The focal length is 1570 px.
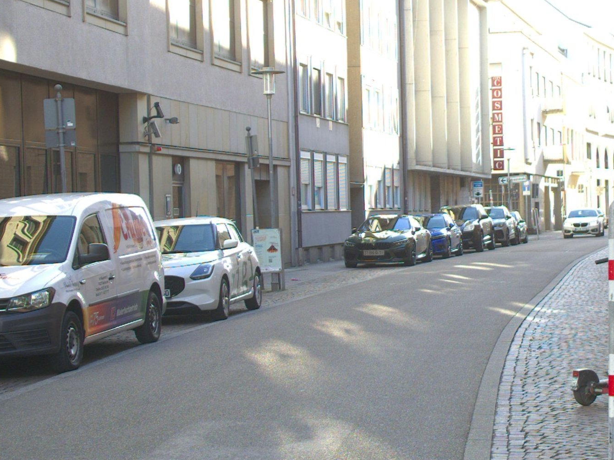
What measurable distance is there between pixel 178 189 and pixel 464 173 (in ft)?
131

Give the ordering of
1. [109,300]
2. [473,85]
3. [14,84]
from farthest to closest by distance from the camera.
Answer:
[473,85] > [14,84] > [109,300]

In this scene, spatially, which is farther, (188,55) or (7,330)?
(188,55)

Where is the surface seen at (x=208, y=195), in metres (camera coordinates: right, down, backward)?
(-2.12, -0.75, -34.05)

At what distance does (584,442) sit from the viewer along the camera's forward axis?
10.4 meters

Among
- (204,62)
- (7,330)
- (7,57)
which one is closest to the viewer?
(7,330)

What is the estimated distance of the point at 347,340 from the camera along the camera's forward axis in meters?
17.7

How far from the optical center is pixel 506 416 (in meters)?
11.7

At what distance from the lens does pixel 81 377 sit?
1517cm

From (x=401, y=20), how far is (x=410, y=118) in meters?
3.77

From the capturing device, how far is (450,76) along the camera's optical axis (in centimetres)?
6567

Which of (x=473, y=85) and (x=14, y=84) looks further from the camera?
(x=473, y=85)

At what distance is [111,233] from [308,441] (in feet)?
23.4

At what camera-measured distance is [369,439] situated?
34.3 feet

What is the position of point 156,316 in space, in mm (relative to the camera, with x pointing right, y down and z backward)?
(-1749, 1008, -18336)

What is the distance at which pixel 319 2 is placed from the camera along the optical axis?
1743 inches

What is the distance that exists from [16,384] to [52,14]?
11.6m

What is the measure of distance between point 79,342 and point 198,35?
62.9 ft

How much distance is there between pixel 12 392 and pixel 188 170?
19.2 meters

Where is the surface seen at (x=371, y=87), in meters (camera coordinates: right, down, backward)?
(2.13, -4.65, -51.64)

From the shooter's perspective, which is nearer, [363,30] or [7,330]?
[7,330]

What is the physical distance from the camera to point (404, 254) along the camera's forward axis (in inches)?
1649

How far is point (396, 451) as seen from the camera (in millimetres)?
9916
